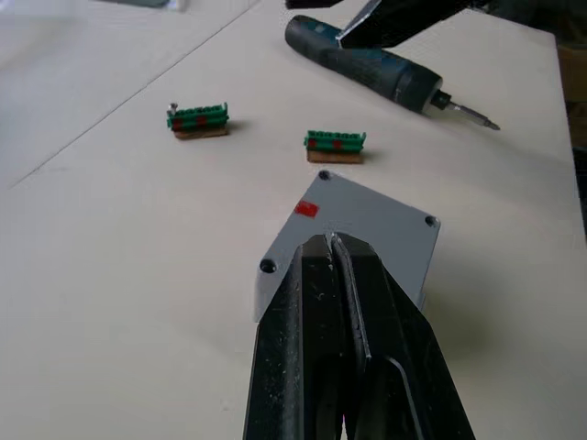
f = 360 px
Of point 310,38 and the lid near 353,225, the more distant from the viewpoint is point 310,38.
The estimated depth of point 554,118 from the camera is 37.7cm.
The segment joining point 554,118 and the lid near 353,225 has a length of 33.1cm.
